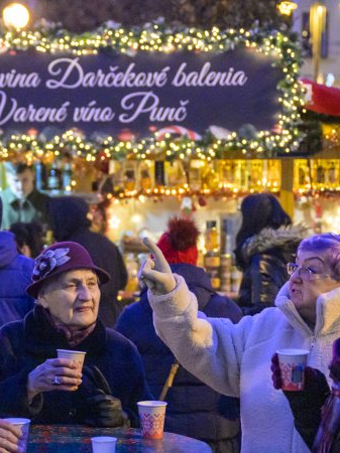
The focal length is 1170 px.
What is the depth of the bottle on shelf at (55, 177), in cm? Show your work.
Opposite edges: (56, 162), (55, 192)
Real size ~ 29.1 cm
Size in pixels = sqrt((56 - 55)**2 + (192 - 162)**2) = 30 px
Depth = focal length * real size / size in pixels = 1170 * 29.1 / 30 = 1134.9 cm
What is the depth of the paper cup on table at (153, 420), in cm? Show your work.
Opposite edges: (152, 400), (152, 439)
Real size ~ 13.6 cm
Size in pixels = 439 - 400 = 39 px
Depth = focal length * real size / size in pixels = 1170 * 13.6 / 39 = 408.0 cm
